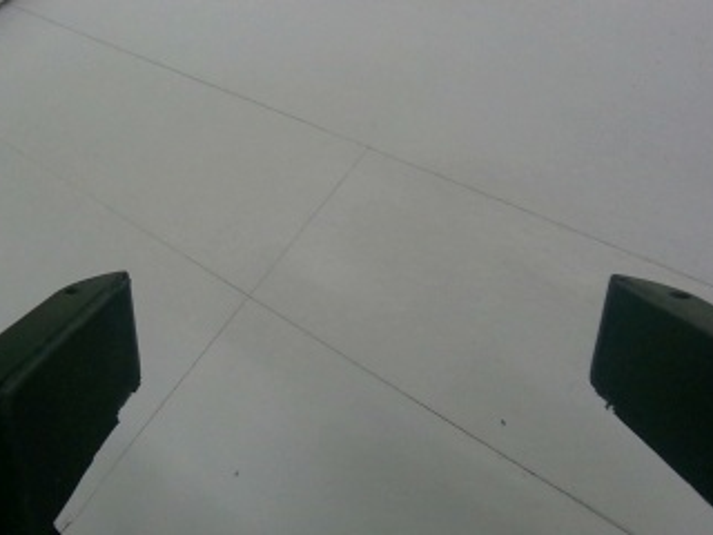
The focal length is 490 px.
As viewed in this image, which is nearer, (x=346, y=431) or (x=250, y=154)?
(x=346, y=431)

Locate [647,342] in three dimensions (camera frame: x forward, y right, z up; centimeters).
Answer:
(8.6, 4.9, -1.3)

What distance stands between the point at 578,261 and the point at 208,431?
0.157 meters

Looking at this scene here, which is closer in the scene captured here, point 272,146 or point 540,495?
point 540,495

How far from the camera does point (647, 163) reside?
8.50 inches

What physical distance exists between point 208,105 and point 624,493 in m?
0.255

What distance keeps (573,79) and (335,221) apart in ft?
0.453

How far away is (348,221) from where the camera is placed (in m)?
0.217

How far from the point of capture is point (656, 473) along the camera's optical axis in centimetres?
15.9

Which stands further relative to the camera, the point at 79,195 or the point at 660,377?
the point at 79,195

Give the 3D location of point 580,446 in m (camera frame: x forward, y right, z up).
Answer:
(0.165, 0.073, -0.059)

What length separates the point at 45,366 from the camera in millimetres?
61

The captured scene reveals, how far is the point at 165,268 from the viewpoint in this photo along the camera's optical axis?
215 mm

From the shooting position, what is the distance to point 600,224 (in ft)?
0.670

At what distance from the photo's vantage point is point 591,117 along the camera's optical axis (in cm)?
23.2

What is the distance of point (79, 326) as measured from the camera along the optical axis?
69mm

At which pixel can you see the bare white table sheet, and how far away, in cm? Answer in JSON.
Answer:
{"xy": [426, 134], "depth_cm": 23.6}

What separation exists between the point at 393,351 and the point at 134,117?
200 mm
